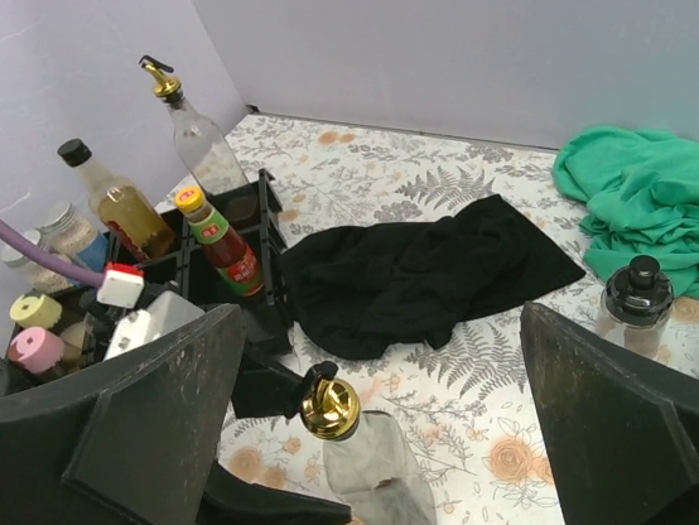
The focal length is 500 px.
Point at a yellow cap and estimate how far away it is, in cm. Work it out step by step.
Location: (33, 309)
Edges: (35, 325), (37, 294)
Apparent span = sqrt((37 - 35)^2 + (325 - 294)^2) = 31 px
Real span: about 4.1 cm
Distance from the camera = focal length * real span / apparent span = 500 * 4.1 / 31 = 66.1 cm
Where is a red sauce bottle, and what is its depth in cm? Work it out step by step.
Location: (226, 249)
Edges: (204, 253), (233, 228)
Apparent span = sqrt((233 - 204)^2 + (253 - 228)^2) = 38 px
Real span: about 4.9 cm
Distance from the camera = focal length * real span / apparent span = 500 * 4.9 / 38 = 64.5 cm
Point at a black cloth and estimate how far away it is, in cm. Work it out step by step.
Location: (377, 287)
Edges: (290, 307), (563, 252)
Apparent span = sqrt((563 - 290)^2 + (307 - 252)^2) = 278 px
Real span: about 36.0 cm
Distance from the camera = focal length * real span / apparent span = 500 * 36.0 / 278 = 64.7 cm
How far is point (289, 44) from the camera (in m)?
0.902
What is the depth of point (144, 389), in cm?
8.8
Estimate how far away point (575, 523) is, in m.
0.105
